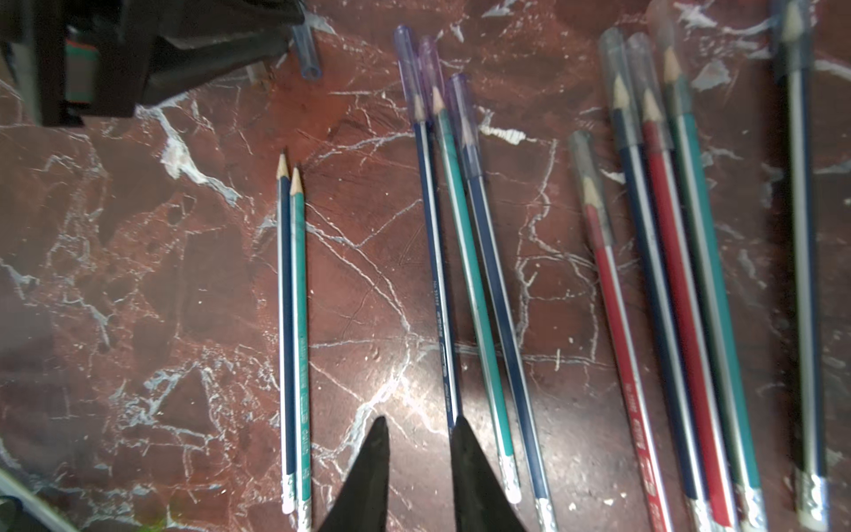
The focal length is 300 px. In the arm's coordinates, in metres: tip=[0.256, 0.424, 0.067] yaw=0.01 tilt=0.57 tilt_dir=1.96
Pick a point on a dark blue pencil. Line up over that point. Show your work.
Dark blue pencil: pixel (437, 276)
Going straight down, the gripper lands at: (443, 383)
Gap right in the image ≈ -0.003 m
Gap up in the image ≈ 0.047 m
Image right, in the arm's axes = (cos(yaw), sin(yaw)) = (cos(0.01), sin(0.01)) = (1.000, 0.010)
Image up, in the arm's axes = (-sin(yaw), cos(yaw)) = (-0.010, 1.000)
Move = gap right * image right + gap up * image up = -0.003 * (1.000, 0.010) + 0.047 * (-0.010, 1.000) = (-0.003, 0.047) m
Goal = tip + move = (0.256, 0.424) + (-0.003, 0.047) = (0.253, 0.471) m
Length of the move = sqrt((-0.003)^2 + 0.047^2) = 0.047 m
Lined up before the move (within 0.02 m)? 0.047 >= 0.02, so no
